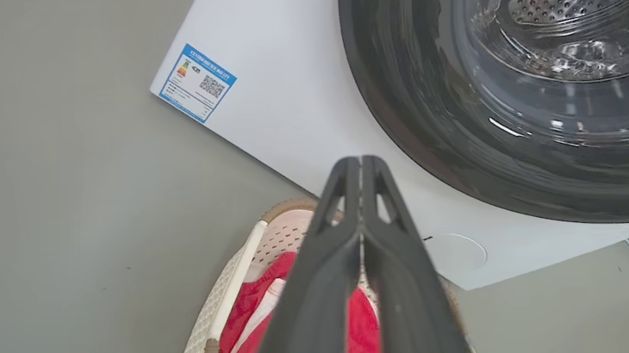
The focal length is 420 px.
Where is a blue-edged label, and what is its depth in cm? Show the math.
Location: (197, 83)
Edges: (173, 70), (220, 102)
Size in the image = √((220 - 173)² + (102 - 70)²) = 57 px
True size ≈ 7.3 cm
Depth = focal length × true size / size in the image = 420 × 7.3 / 57 = 53.8 cm
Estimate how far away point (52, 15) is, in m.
0.57
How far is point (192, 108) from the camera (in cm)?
59.6
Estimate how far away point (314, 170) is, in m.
0.61
